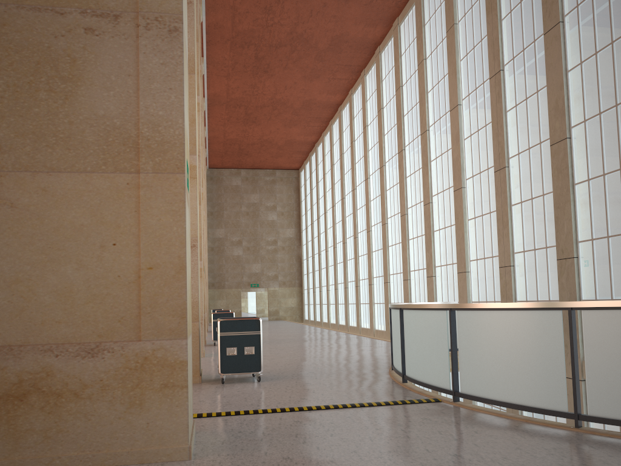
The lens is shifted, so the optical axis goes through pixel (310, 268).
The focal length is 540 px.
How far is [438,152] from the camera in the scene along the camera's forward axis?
2477 cm

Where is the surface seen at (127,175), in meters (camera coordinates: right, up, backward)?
(-2.27, 1.15, -6.65)

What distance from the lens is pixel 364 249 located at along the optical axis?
1452 inches

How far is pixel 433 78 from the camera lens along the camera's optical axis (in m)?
25.2

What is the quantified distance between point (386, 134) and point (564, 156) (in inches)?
674

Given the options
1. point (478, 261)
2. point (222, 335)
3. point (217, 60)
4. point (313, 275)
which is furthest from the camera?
point (313, 275)

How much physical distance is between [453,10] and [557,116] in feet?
30.6

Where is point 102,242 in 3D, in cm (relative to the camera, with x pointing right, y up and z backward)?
(-253, 31, -654)

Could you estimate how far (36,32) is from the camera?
259 inches

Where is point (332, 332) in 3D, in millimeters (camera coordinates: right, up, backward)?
(1357, -3958, -32891)

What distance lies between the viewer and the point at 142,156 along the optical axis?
21.9 ft

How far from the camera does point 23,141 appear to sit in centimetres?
646

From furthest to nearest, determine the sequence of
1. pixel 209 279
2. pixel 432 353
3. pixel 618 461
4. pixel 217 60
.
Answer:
pixel 209 279 > pixel 217 60 > pixel 432 353 > pixel 618 461

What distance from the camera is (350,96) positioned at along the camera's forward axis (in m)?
39.4

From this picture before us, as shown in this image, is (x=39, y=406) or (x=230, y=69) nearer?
(x=39, y=406)

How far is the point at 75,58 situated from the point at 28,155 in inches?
52.6

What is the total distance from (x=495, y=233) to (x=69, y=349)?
16854mm

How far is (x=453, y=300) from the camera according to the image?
23.5 m

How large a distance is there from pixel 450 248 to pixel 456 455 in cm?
1816

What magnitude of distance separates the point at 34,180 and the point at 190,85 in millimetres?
7839

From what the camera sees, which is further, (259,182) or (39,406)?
(259,182)

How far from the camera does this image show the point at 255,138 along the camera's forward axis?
50.0 meters
